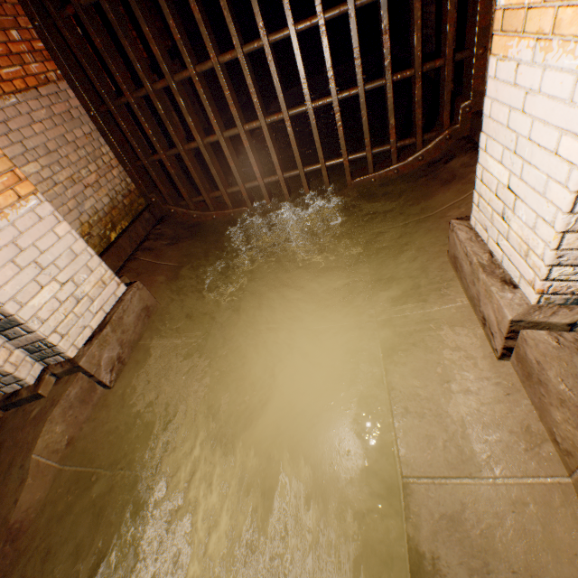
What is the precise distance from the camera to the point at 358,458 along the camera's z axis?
69.9 inches

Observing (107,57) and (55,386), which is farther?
(107,57)

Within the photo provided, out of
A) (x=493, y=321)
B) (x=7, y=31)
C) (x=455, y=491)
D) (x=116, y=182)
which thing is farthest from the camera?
(x=116, y=182)

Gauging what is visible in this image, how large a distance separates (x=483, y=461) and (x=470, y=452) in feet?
0.22

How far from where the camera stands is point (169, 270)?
375 cm

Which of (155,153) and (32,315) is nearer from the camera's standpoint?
(32,315)

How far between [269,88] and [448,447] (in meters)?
13.3

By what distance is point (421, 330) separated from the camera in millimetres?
2121

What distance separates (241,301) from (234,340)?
0.55m

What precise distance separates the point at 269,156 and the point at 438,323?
219 inches

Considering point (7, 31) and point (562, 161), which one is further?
point (7, 31)

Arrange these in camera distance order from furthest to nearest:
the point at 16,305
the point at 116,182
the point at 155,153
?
the point at 155,153
the point at 116,182
the point at 16,305

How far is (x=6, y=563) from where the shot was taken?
172cm

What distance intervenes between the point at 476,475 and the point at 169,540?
1799mm

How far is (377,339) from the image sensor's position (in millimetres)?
2346

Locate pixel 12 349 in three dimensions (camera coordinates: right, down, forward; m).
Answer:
(-2.16, 0.48, 2.25)

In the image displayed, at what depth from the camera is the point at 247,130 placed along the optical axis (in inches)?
147

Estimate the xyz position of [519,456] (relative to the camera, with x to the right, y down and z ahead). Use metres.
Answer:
(1.13, 0.82, 1.41)

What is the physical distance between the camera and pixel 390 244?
9.64 ft

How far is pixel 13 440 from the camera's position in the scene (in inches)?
81.7

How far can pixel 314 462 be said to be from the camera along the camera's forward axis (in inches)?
72.1

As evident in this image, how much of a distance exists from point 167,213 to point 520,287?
4533 millimetres

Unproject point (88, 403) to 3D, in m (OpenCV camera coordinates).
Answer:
(-1.66, 0.95, 2.40)
